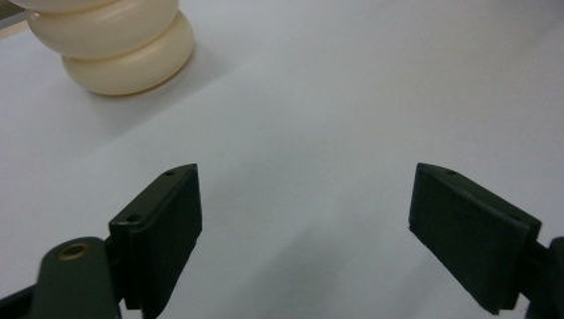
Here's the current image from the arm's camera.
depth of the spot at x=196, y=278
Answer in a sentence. The spot at x=196, y=278 is at a depth of 13.5 centimetres.
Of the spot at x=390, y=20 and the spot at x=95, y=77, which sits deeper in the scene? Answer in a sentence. Between the spot at x=95, y=77 and the spot at x=390, y=20, the one that lies farther from the camera is the spot at x=390, y=20.
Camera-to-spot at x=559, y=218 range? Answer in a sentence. The distance from the camera to the spot at x=559, y=218 is 13.4 centimetres.
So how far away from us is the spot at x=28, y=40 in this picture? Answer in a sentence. The estimated depth of the spot at x=28, y=40 from the camera is 30.3 centimetres.
